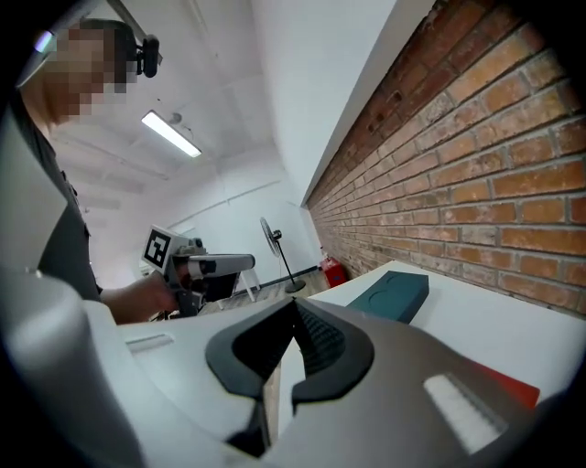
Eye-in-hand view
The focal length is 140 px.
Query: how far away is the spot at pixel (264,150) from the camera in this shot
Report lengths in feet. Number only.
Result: 9
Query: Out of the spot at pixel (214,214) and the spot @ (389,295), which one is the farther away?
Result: spot at pixel (214,214)
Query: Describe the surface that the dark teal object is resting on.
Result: It is resting on a plain white tabletop.
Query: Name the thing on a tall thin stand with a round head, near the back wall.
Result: It is a pedestal fan.
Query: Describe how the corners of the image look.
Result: The corners are black, as if seen through a wide fisheye lens.
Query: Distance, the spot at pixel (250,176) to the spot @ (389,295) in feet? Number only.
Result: 10
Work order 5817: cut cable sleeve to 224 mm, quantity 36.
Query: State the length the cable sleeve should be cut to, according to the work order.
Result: 224 mm
